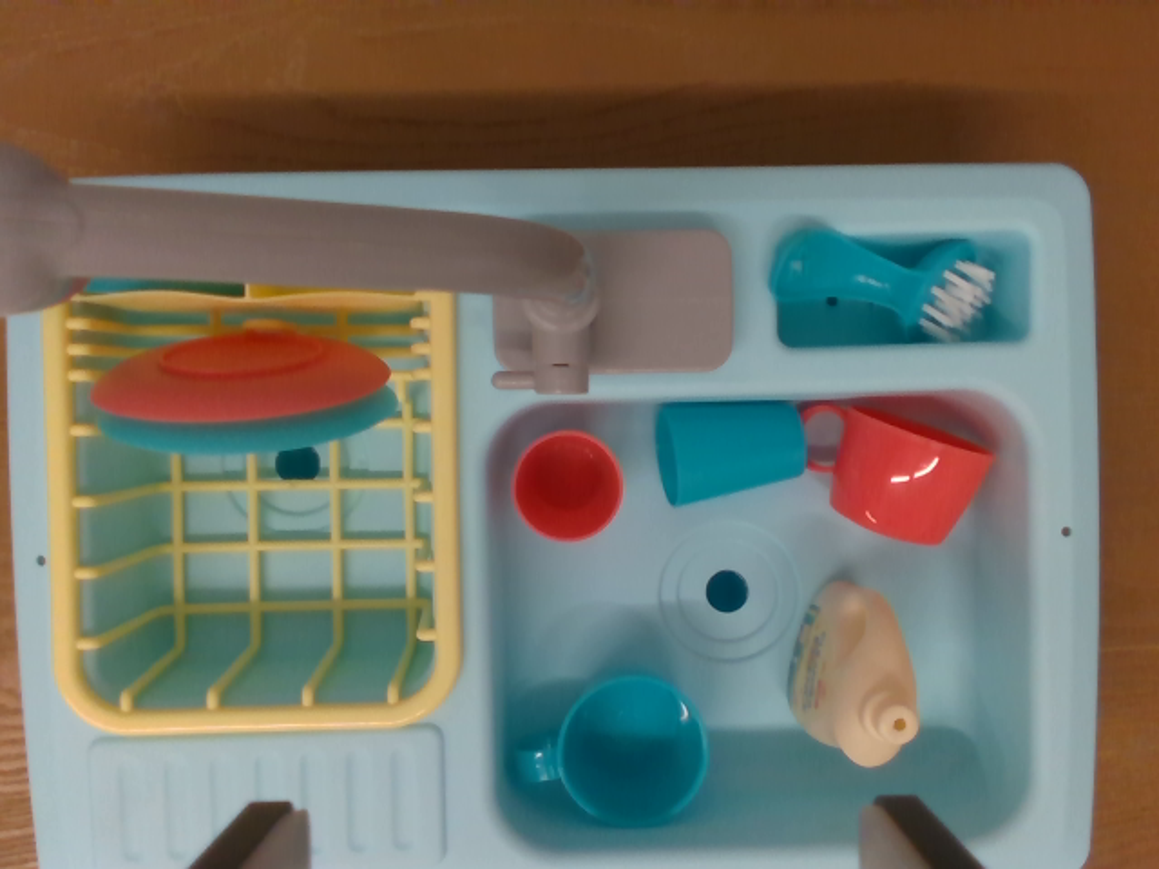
Question: From the camera, how far is the small red cup located at (567, 487)? A rough figure will do. Don't use digits.
Answer: forty-six centimetres

Question: How far is the teal tumbler from where the picture was taken? A rough figure will do. Don't use digits.
Answer: forty-three centimetres

Question: Teleop here, how wide is the teal cup located at (629, 750) so I can set the jaws? A rough figure will do. Don't use digits.
Answer: six centimetres

